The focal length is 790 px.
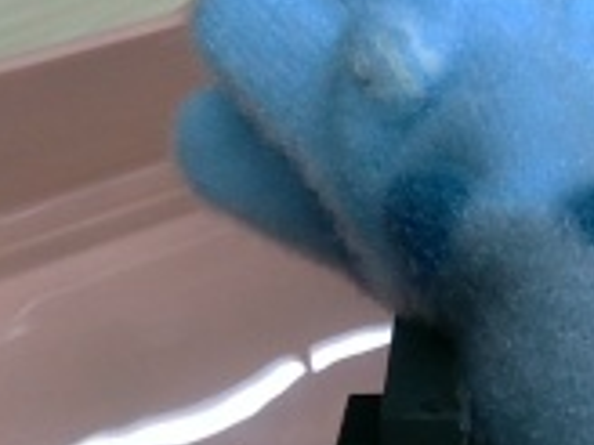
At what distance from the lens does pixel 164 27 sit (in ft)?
0.72

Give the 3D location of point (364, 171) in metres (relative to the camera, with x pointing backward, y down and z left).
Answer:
(-0.094, -0.006, -0.008)

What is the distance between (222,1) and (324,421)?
0.463 ft

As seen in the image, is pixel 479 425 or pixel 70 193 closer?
pixel 479 425

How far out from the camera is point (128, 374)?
0.23 metres

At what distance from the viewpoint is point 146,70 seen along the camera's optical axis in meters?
0.23

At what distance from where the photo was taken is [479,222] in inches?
3.31

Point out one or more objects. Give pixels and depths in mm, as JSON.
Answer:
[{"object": "tray floor", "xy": [23, 396], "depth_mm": 226}, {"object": "blue glove", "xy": [476, 103], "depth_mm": 90}]

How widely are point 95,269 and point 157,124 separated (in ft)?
0.15

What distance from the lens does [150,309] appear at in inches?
9.34

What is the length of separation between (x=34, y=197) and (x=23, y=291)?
0.03 m

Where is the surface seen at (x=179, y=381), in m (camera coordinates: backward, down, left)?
(-0.225, 0.044, 0.031)

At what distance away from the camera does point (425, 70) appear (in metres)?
0.09

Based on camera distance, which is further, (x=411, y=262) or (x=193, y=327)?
(x=193, y=327)

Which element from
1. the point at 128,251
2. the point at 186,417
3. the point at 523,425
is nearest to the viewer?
the point at 523,425

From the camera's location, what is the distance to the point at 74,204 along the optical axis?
0.25 metres

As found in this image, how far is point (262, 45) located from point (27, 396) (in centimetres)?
15.8

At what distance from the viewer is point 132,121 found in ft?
0.79
